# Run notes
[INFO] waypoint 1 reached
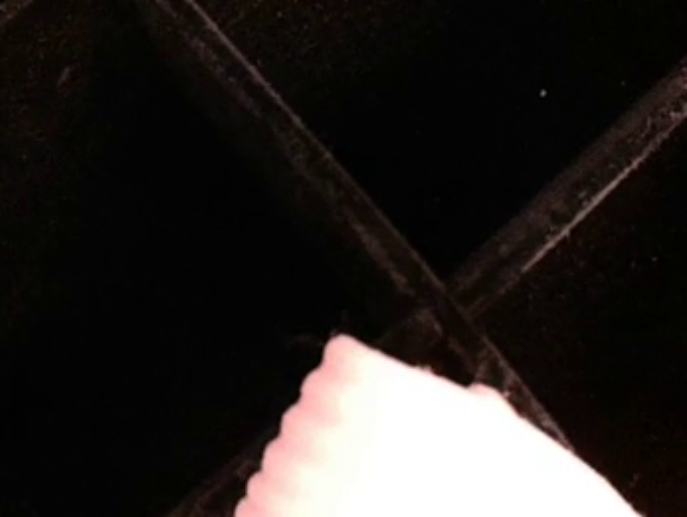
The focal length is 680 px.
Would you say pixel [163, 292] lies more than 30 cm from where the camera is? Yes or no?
No.
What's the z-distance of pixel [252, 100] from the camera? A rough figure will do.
9 cm.
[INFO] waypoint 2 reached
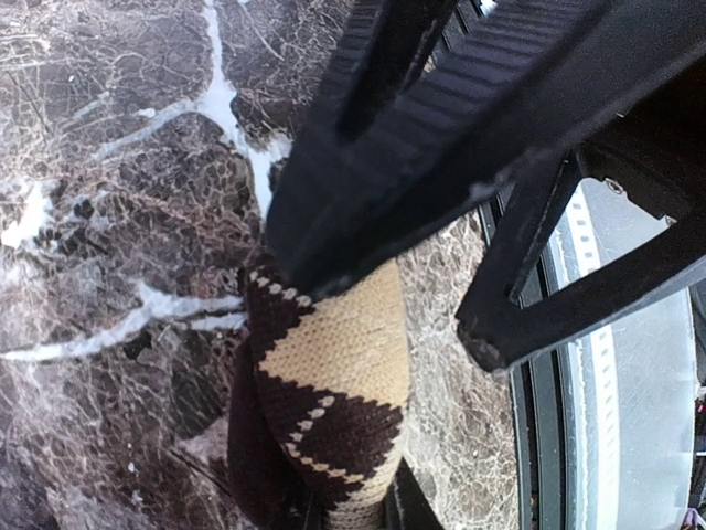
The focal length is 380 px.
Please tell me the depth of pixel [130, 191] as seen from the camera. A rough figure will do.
9 cm.
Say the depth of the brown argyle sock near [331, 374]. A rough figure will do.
7 cm.
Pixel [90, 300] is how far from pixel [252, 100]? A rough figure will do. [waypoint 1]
7 cm.
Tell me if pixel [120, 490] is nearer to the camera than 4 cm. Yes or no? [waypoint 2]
No.
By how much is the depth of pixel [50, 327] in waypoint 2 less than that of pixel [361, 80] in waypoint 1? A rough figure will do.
7 cm.
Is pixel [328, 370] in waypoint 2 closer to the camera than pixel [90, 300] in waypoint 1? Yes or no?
Yes.
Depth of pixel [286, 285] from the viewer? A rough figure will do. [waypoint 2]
7 cm.
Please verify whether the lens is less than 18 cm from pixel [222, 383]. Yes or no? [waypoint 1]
Yes.
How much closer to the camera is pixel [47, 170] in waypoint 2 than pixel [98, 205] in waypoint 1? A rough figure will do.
6 cm.
